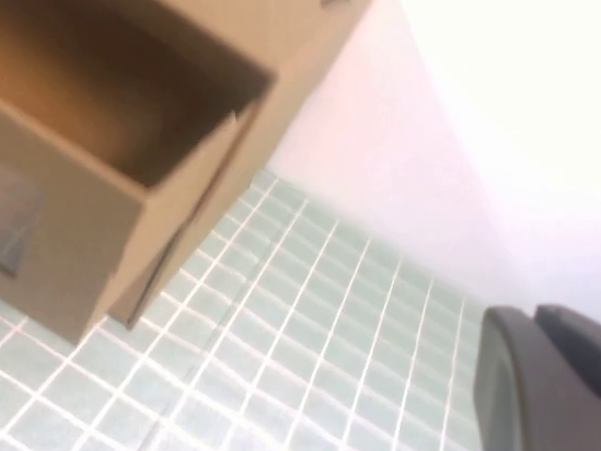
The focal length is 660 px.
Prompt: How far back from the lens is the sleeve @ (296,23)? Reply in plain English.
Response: The distance from the camera to the sleeve @ (296,23) is 0.489 m.

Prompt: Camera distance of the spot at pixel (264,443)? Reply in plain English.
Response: The picture puts the spot at pixel (264,443) at a depth of 0.563 m.

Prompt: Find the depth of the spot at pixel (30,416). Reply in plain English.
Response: The spot at pixel (30,416) has a depth from the camera of 0.481 m.

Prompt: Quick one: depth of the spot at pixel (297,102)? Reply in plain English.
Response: The camera is separated from the spot at pixel (297,102) by 0.645 m.

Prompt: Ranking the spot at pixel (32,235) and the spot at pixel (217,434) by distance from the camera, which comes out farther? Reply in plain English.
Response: Between the spot at pixel (32,235) and the spot at pixel (217,434), the more distant from the lens is the spot at pixel (217,434).

